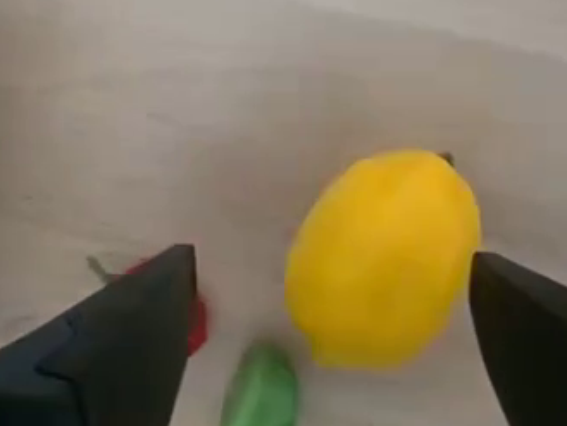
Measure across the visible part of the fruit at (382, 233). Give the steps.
Real span ≈ 6.4 cm
Edges: (382, 154), (382, 368)
Span in the image = 368 - 154 = 214 px
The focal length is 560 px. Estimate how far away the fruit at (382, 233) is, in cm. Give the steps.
Distance from the camera = focal length * real span / span in the image = 560 * 6.4 / 214 = 16.7 cm
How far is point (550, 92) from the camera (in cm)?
18.8
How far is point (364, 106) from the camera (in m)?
0.19
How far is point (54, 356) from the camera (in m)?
0.06
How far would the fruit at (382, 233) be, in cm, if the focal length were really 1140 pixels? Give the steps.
Distance from the camera = focal length * real span / span in the image = 1140 * 6.4 / 214 = 34.1 cm
